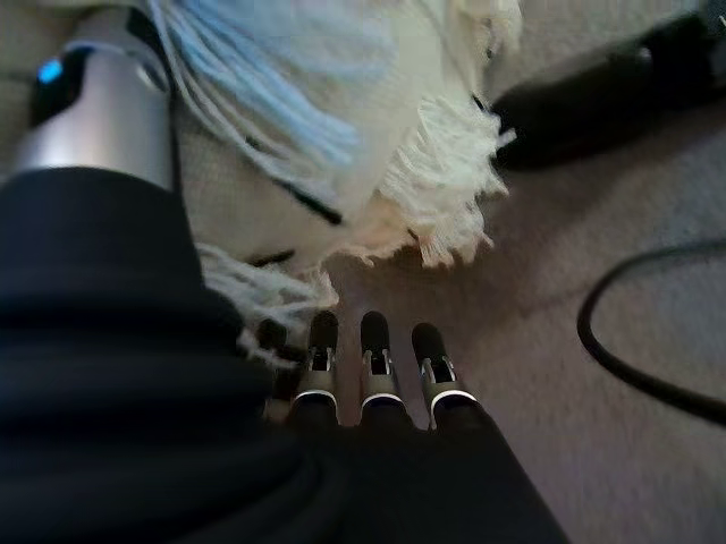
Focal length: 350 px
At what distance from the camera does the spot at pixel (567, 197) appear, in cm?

I'd say 29.5 cm.

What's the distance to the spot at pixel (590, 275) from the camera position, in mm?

289 mm or so.

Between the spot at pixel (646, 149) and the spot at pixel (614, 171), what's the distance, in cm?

~2.5 cm

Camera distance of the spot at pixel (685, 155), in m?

0.268 m.

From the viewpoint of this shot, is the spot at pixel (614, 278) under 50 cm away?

yes

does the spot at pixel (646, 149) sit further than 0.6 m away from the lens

no

